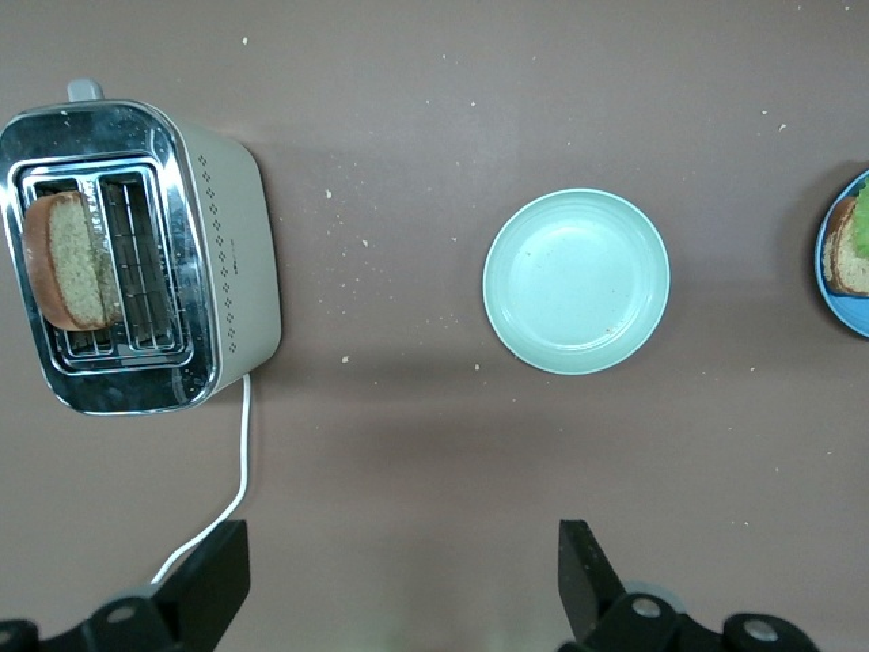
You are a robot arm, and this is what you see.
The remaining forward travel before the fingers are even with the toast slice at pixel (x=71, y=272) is 224 mm.
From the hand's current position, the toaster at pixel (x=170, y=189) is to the left.
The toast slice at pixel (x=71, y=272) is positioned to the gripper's left.
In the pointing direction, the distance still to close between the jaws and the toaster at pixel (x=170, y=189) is 248 mm.
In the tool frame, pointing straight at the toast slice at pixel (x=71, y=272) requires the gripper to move up.
